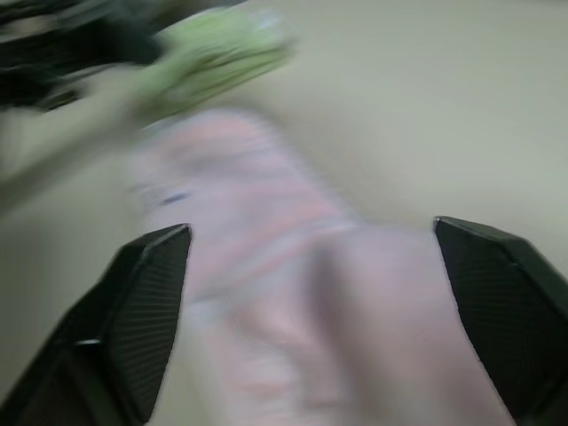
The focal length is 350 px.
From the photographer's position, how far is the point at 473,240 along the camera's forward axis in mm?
82

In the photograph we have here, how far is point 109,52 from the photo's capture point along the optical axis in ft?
0.731

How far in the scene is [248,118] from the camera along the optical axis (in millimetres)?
335

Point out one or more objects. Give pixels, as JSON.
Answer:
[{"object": "towel", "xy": [293, 293]}]

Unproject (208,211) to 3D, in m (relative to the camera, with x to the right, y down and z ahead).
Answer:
(-0.052, 0.000, 0.254)

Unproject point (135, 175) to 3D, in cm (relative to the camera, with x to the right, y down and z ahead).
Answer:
(-13.0, -3.3, 31.4)

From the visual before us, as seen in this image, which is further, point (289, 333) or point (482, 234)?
point (289, 333)

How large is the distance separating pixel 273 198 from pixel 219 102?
17.4 centimetres

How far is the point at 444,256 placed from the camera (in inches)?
3.84

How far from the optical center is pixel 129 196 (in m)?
0.292

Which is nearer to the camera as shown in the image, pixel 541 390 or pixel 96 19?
pixel 541 390

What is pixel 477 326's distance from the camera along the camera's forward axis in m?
0.079

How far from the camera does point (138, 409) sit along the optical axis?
6.3 centimetres

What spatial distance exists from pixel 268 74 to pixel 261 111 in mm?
78

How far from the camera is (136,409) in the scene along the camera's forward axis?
6.3 centimetres

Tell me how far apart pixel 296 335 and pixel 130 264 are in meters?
0.124

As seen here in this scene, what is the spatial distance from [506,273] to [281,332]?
0.128m

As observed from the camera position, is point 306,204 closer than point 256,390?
No
